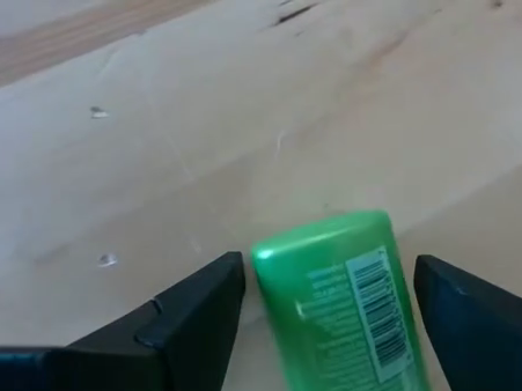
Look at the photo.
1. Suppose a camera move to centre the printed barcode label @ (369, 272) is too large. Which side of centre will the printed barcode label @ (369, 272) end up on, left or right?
left
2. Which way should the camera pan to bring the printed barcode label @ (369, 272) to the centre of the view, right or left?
right
